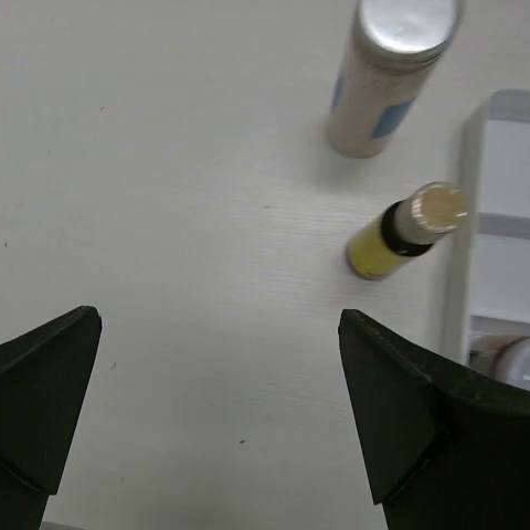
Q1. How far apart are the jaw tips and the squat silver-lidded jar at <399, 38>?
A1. My estimate: 19.5 centimetres.

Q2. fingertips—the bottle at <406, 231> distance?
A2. Approximately 13.8 centimetres.

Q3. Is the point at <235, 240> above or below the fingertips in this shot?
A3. In the shot, the point at <235, 240> is above the fingertips.

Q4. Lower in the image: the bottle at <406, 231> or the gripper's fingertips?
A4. The gripper's fingertips are lower in the image.

